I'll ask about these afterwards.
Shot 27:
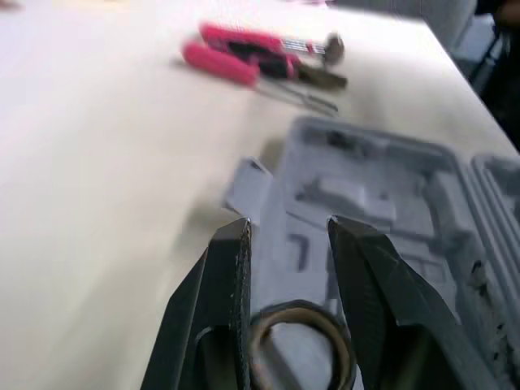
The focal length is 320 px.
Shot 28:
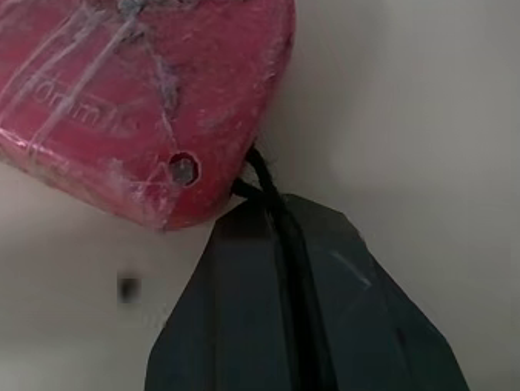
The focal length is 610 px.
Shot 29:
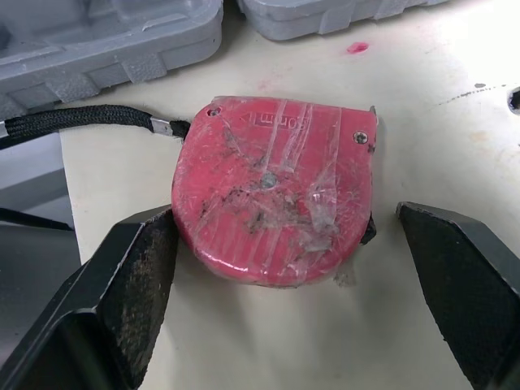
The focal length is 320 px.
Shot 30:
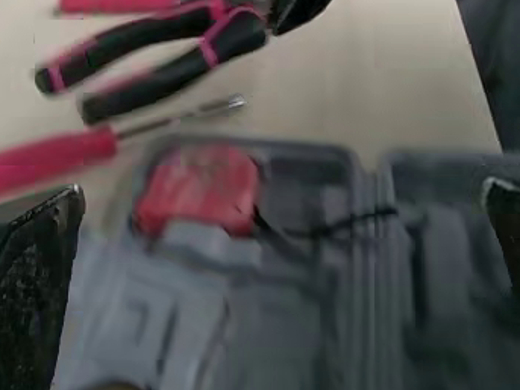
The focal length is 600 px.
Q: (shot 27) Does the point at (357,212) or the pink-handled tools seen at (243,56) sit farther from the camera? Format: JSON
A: {"answer": "pink-handled tools seen at (243,56)"}
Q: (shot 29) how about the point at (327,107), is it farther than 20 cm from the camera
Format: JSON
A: {"answer": false}
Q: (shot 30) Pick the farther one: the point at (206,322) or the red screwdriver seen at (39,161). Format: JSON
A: {"answer": "red screwdriver seen at (39,161)"}
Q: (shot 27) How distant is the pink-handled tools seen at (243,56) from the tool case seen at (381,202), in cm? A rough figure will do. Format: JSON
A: {"answer_cm": 23}
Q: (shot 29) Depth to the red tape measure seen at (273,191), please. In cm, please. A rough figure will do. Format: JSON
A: {"answer_cm": 9}
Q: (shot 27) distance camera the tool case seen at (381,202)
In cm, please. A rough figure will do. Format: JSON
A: {"answer_cm": 20}
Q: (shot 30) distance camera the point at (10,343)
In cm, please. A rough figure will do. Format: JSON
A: {"answer_cm": 7}
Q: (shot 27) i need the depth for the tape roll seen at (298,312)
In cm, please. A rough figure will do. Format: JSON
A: {"answer_cm": 13}
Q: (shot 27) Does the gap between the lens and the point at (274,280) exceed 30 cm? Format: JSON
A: {"answer": false}
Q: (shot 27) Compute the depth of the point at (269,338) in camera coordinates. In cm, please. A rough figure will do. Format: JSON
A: {"answer_cm": 13}
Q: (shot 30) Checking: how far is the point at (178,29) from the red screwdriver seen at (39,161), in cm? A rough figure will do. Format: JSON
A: {"answer_cm": 11}
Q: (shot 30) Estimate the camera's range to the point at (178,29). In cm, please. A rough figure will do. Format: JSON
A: {"answer_cm": 28}
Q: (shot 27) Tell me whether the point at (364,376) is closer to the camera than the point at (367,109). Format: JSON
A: {"answer": true}
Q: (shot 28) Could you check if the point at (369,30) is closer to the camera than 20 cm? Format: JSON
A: {"answer": true}
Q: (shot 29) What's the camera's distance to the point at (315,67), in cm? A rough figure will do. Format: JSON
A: {"answer_cm": 13}
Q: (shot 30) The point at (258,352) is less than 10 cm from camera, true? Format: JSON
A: {"answer": false}
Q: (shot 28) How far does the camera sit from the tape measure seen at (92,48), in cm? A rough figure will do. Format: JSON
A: {"answer_cm": 9}
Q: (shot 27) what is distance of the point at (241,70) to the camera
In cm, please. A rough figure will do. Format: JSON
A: {"answer_cm": 32}
